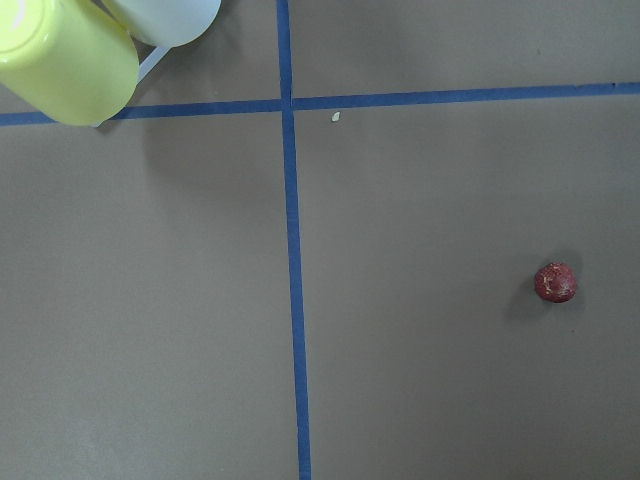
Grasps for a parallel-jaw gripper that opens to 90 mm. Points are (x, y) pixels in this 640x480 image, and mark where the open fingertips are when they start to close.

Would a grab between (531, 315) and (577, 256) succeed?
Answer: Yes

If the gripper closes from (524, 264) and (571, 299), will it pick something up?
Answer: Yes

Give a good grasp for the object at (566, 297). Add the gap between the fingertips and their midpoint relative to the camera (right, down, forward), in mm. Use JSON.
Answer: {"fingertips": [[541, 313], [555, 248]], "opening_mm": 53, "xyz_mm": [181, 31, 370]}

